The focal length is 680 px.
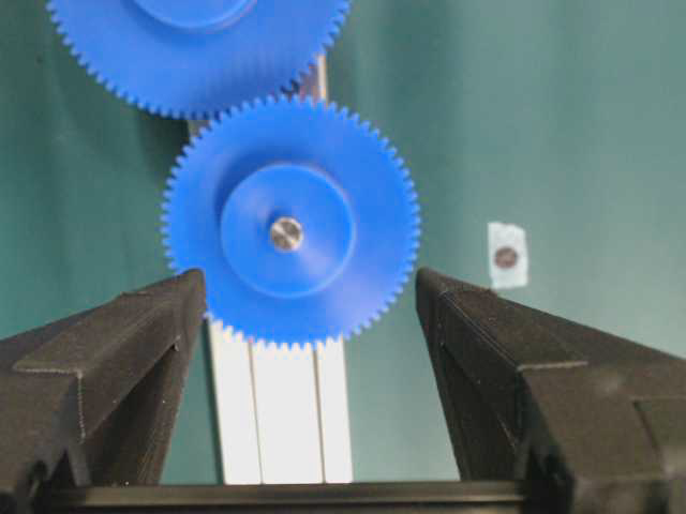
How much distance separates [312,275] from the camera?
10.36 inches

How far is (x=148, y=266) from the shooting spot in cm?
34.3

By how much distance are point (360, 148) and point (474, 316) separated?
0.14 metres

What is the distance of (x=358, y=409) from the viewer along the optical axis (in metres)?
0.35

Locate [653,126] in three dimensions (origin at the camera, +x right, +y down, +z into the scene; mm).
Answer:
(152, -59, 320)

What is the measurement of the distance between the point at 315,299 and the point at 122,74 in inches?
4.73

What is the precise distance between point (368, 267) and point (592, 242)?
0.13 metres

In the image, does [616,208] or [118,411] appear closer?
[118,411]

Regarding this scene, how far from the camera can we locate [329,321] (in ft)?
0.90

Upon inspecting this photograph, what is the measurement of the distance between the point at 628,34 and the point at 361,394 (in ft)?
0.71

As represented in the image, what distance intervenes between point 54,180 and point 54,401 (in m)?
0.27

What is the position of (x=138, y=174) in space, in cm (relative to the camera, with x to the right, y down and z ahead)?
(-9.4, -3.9, 33.5)

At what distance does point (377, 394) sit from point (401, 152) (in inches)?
4.87

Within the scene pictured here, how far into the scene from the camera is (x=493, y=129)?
324 millimetres

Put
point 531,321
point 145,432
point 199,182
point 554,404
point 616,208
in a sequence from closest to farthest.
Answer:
point 554,404 → point 531,321 → point 145,432 → point 199,182 → point 616,208

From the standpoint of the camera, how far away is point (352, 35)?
1.043 feet

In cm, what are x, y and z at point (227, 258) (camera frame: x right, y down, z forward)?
(-4.0, 0.2, 26.4)

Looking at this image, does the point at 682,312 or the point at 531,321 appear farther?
the point at 682,312

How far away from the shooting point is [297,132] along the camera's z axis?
10.18 inches

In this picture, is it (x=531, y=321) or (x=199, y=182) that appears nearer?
(x=531, y=321)

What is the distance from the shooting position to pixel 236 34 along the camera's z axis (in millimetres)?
270

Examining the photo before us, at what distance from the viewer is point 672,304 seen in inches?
13.24

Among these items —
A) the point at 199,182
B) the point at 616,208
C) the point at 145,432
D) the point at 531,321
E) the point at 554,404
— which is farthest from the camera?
the point at 616,208
